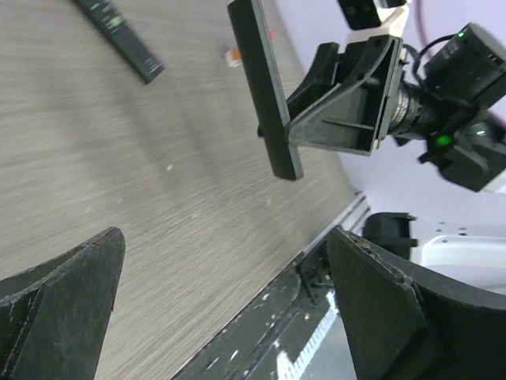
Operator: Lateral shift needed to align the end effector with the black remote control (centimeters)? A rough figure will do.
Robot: left by 12
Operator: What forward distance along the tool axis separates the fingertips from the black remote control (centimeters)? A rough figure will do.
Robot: 29
